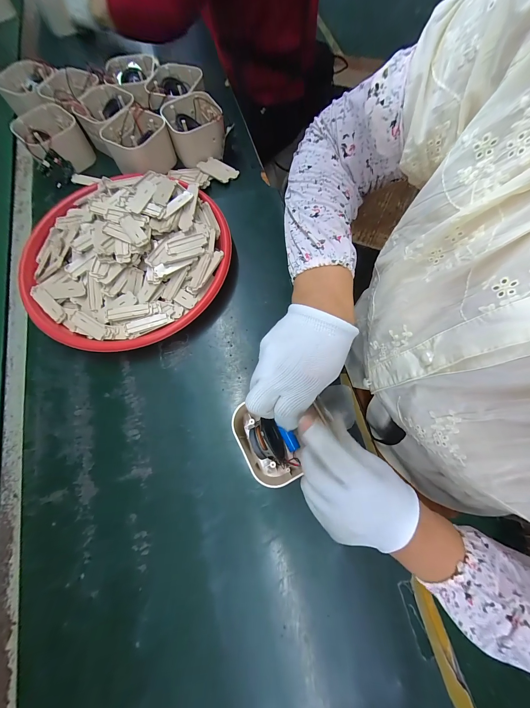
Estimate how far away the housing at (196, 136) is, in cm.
43.9
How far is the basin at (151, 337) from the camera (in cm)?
36.8
